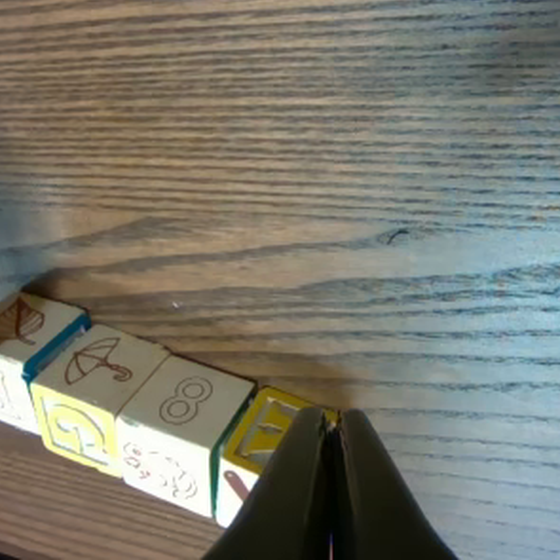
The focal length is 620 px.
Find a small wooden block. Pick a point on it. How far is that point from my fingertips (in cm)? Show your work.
Where the fingertips would meet: at (327, 441), depth ≈ 9.5 cm
Small wooden block: at (95, 376), depth ≈ 18.5 cm
Ahead = object depth - fingertip depth = 18.5 - 9.5 = 9.0 cm
Right of the fingertips ≈ -7.0 cm
Down from the fingertips ≈ 1.4 cm
Total distance = √(ahead² + right² + down²) = √(9.0² + (-7.0)² + 1.4²) = 11.5 cm
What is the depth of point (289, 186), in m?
0.155
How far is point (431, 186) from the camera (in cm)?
14.1
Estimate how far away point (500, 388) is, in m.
0.160
